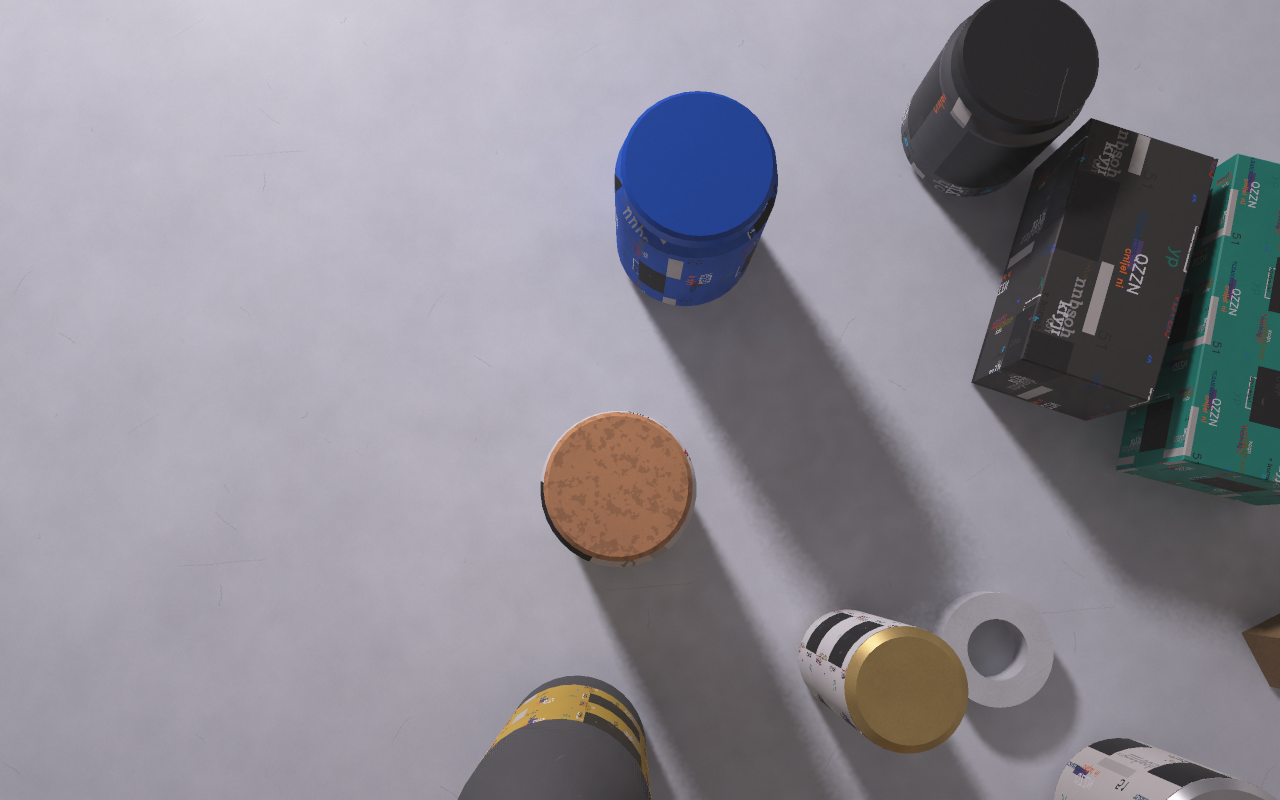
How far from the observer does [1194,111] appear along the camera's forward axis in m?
0.637

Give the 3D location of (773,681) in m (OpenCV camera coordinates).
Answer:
(0.072, 0.153, 0.590)

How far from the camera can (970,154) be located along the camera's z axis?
56.6 centimetres

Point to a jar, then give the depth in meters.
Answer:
(999, 94), 0.525 meters

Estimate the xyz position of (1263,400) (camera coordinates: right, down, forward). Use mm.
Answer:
(309, 0, 539)

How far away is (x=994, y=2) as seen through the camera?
53.1 centimetres

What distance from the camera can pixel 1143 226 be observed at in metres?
0.545

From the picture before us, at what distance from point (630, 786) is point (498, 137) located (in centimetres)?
38.2

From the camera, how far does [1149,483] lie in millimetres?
607

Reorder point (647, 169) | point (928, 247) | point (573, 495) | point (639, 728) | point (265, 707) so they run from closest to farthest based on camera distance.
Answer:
point (573, 495) → point (647, 169) → point (639, 728) → point (265, 707) → point (928, 247)

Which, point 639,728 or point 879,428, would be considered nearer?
point 639,728

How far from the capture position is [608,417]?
469 millimetres

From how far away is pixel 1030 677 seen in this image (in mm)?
574

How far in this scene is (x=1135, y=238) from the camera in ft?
1.787

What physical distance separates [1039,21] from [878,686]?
0.328 meters

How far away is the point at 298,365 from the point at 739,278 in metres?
0.252

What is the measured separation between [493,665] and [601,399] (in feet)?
0.514

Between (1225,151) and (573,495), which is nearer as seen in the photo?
(573,495)
